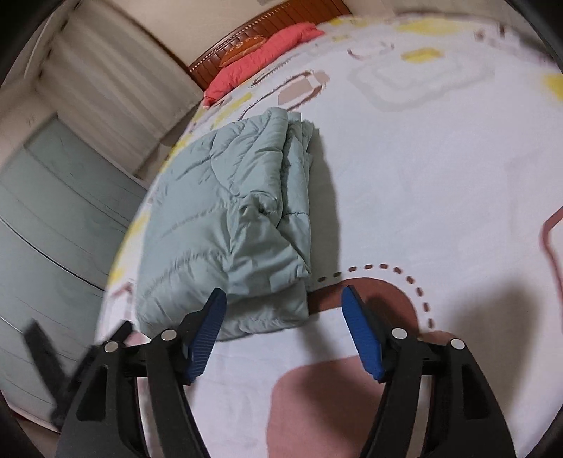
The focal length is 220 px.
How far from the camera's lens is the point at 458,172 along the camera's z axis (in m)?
0.120

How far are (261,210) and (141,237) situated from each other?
0.495m

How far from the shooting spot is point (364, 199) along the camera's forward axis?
161mm

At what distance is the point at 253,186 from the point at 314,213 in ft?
0.208

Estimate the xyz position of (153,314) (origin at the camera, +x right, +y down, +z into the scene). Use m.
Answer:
(-0.107, 0.063, 0.143)

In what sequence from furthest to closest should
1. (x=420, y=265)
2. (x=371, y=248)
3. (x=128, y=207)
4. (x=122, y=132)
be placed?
1. (x=128, y=207)
2. (x=122, y=132)
3. (x=371, y=248)
4. (x=420, y=265)

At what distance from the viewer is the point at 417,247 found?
120 millimetres

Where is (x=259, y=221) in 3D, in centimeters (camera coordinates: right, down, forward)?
(-1.5, -0.9, 12.5)

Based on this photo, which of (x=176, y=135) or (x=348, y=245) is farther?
(x=176, y=135)

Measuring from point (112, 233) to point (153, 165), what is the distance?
87.7cm

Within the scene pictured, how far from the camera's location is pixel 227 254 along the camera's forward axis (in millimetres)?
118

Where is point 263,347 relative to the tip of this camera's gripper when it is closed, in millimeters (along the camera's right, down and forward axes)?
(-18, 46, 17)

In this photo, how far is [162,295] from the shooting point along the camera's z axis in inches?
5.29

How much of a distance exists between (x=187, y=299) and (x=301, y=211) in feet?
0.321

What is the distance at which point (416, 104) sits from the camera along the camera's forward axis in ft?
0.574

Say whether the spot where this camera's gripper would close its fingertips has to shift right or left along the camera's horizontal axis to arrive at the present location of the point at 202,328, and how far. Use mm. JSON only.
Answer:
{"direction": "left", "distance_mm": 36}

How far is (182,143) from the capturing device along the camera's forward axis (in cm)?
87.7

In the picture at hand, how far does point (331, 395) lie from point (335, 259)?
9.4 cm

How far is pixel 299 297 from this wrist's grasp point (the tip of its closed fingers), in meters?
0.010

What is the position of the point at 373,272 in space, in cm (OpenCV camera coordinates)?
(5.7, 2.3, 13.0)

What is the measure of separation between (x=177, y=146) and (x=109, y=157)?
168.5 centimetres

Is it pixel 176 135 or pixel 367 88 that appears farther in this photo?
pixel 176 135

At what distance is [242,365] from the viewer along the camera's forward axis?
0.146 meters

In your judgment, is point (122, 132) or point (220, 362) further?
point (122, 132)

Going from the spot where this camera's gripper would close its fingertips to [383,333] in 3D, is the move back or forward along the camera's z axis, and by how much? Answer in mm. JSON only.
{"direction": "back", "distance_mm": 57}

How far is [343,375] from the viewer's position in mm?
106

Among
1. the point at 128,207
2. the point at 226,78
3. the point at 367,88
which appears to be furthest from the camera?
the point at 128,207
